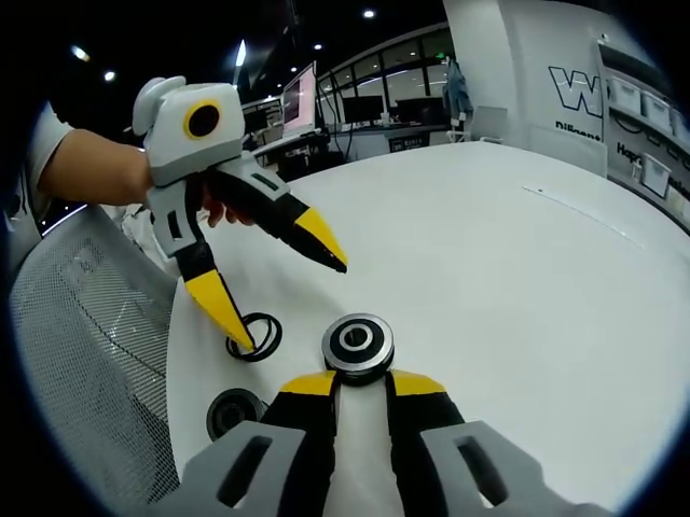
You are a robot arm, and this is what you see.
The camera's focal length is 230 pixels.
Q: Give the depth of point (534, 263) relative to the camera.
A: 17.2 cm.
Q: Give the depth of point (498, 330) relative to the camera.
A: 13.0 cm.
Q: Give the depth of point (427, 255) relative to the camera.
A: 21.0 cm.
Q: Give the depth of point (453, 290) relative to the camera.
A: 16.8 cm.
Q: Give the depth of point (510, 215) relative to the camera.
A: 25.0 cm.
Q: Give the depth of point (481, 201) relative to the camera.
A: 29.3 cm.
